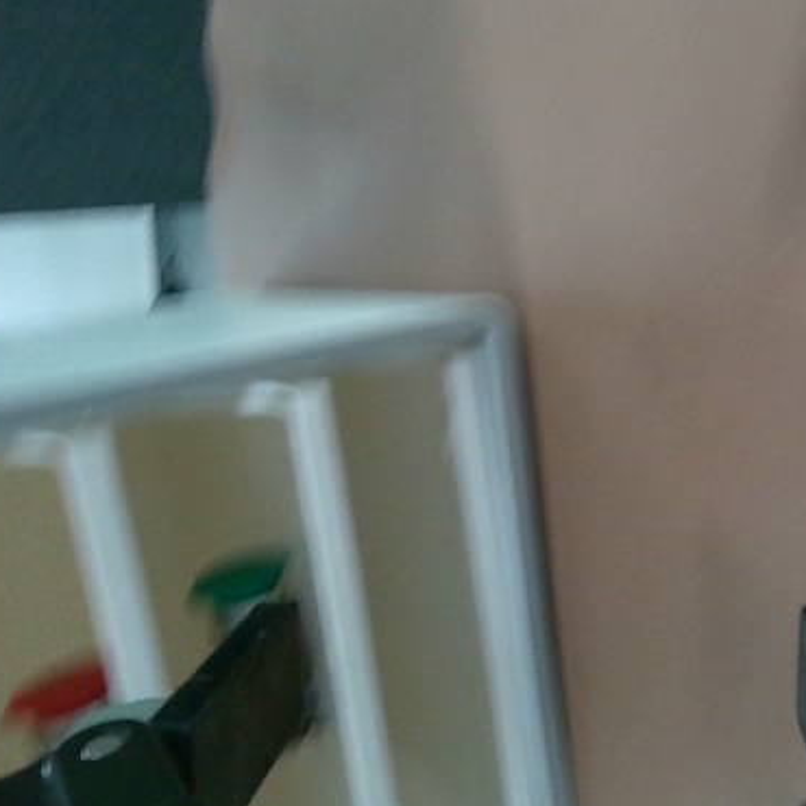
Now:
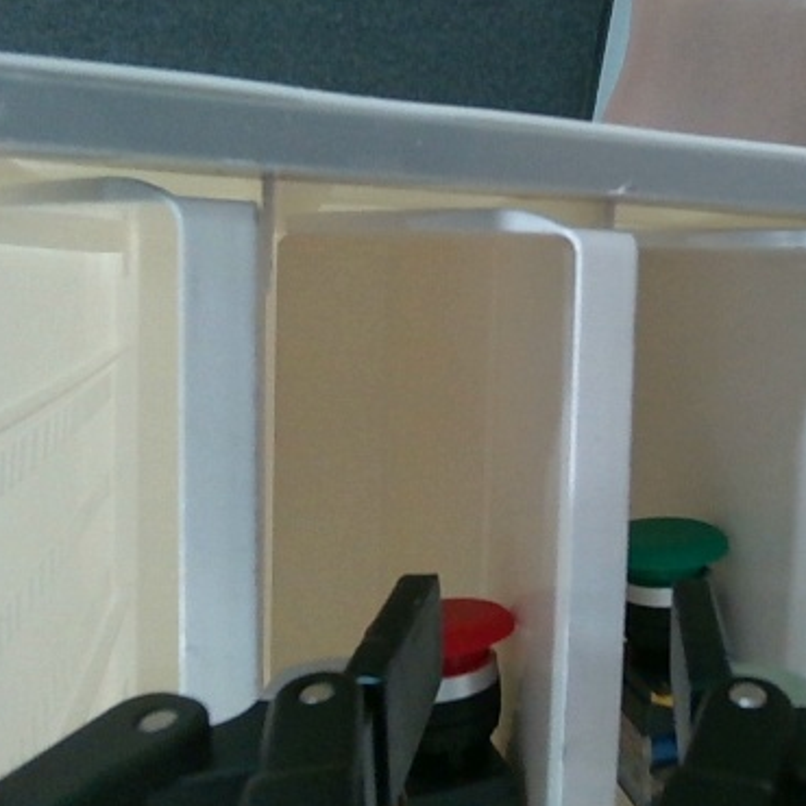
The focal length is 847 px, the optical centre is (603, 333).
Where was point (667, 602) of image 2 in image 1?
[244, 614]
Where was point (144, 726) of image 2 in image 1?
on the gripper
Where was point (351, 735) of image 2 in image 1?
on the gripper
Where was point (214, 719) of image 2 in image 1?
on the gripper
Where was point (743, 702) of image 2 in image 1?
on the gripper
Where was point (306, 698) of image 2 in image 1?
on the gripper
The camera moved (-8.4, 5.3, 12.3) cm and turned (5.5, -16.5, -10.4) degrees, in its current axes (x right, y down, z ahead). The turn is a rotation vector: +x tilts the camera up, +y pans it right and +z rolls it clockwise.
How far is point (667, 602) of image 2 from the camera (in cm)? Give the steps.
Same point in image 1: (244, 614)
Lens distortion: small
Corrected for the turn = (244, 614) rotated by (-5.5, 16.5, 10.4) degrees = (451, 634)
Shift in x = 451 - 667 = -216 px
Pixels from centre = 451 - 603 = -152 px
Depth = (focal length * move right - pixels from centre * move ahead) / shift = (847 * (-8.4) - (-152) * 12.3) / (-216) = (-7114.8 - (-1869.6)) / (-216) = -5245.2 / (-216) = 24.3 cm
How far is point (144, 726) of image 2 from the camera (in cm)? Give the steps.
Same point in image 1: it moves with the camera, so can't triangulate
Depth ~ 10.6 cm
